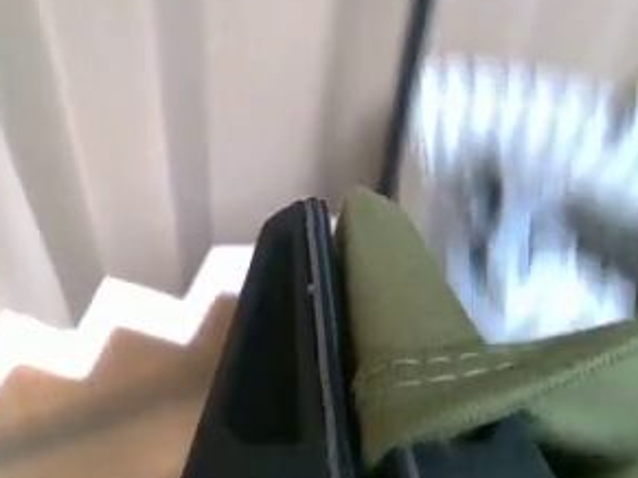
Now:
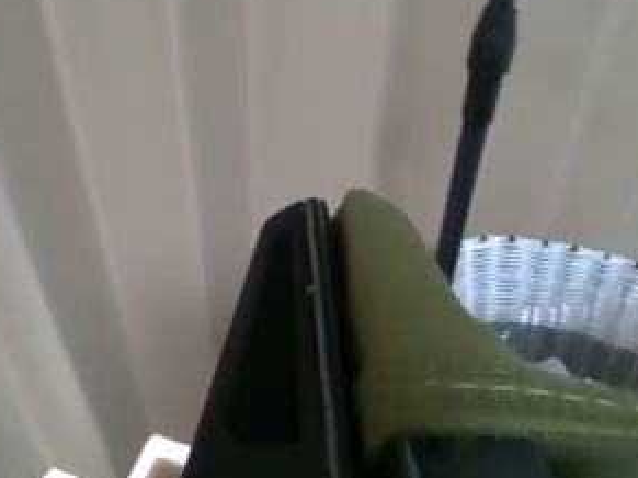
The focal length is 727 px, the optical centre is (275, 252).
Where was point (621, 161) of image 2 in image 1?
[584, 20]
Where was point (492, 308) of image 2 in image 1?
[451, 154]
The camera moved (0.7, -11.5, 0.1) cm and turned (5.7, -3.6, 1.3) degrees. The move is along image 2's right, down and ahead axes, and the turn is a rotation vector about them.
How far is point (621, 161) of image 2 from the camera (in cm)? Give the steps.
In image 1: (584, 20)
Lens distortion: small
Without the rotation = (584, 20) rotated by (-5.7, 3.6, -1.3) degrees = (626, 85)
Disparity in y = 85 - 161 = -76 px
Pixels from centre = 85 - 252 = -167 px
Depth = (focal length × move down - pixels from centre × move ahead) / disparity = (727 × (-11.5) - (-167) × 0.1) / (-76) = (-8360.5 - (-16.7)) / (-76) = -8343.8 / (-76) = 109.8 cm
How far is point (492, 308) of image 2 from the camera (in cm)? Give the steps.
In image 1: (451, 154)
Lens distortion: small
Without the rotation = (451, 154) rotated by (-5.7, 3.6, -1.3) degrees = (497, 221)
Disparity in y = 221 - 308 = -87 px
Pixels from centre = 221 - 252 = -31 px
Depth = (focal length × move down - pixels from centre × move ahead) / disparity = (727 × (-11.5) - (-31) × 0.1) / (-87) = (-8360.5 - (-3.1)) / (-87) = -8357.4 / (-87) = 96.1 cm
